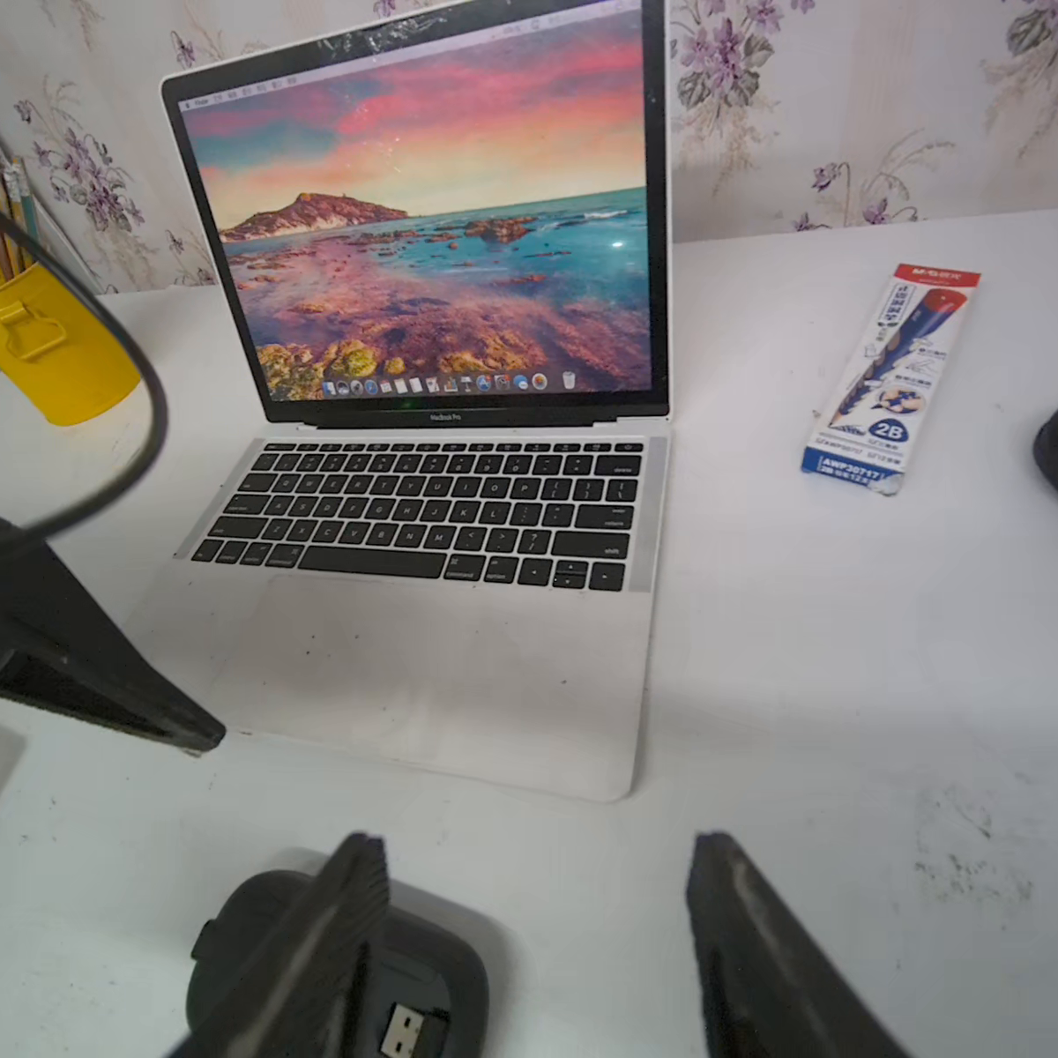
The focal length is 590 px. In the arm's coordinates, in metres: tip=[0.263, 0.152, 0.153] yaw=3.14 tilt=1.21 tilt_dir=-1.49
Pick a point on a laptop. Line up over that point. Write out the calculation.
Laptop: pixel (400, 597)
Spot straight below the gripper: (623, 988)
Error right in the image ≈ -0.101 m
Error up in the image ≈ 0.159 m
Image right, in the arm's axes = (cos(yaw), sin(yaw)) = (cos(3.14), sin(3.14)) = (-1.000, 0.002)
Image up, in the arm's axes = (-sin(yaw), cos(yaw)) = (-0.002, -1.000)
Move = error right * image right + error up * image up = -0.101 * (-1.000, 0.002) + 0.159 * (-0.002, -1.000) = (0.101, -0.159) m
Target = tip + move = (0.263, 0.152) + (0.101, -0.159) = (0.364, -0.007) m
Distance to move = sqrt(0.101^2 + (-0.159)^2) = 0.188 m
Already lined up (within 0.02 m)? 0.188 >= 0.02, so no
